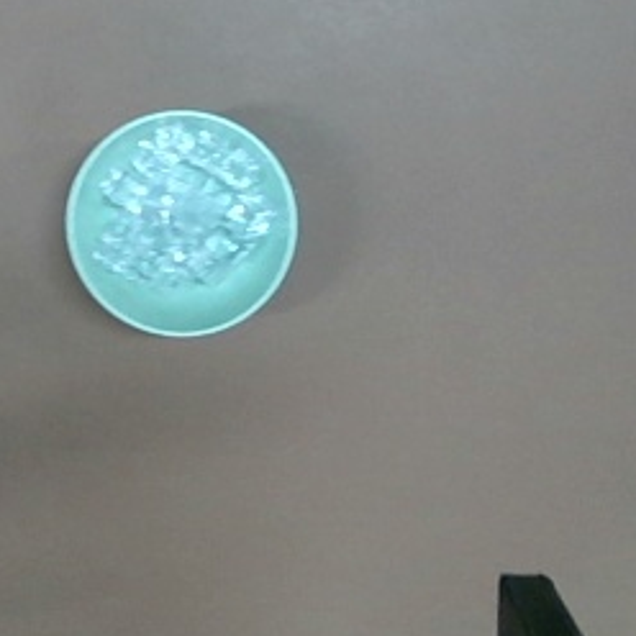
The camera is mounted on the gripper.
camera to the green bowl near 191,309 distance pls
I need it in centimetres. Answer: 60.3 centimetres
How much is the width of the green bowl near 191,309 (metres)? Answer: 0.135 metres
